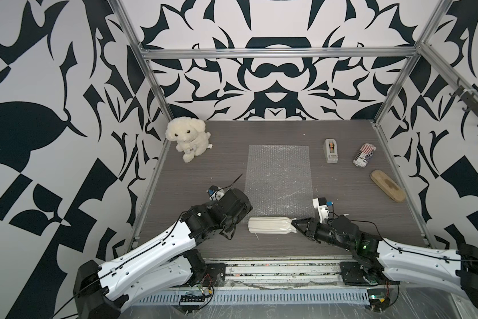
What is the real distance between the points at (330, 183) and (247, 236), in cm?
42.9
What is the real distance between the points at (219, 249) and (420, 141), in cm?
94.8
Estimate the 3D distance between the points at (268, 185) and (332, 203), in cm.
31.1
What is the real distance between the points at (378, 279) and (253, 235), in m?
0.438
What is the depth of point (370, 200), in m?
0.931
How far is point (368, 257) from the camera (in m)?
0.607
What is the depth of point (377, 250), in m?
0.599
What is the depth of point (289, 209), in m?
0.903
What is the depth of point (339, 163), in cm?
104.5
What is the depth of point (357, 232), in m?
0.623
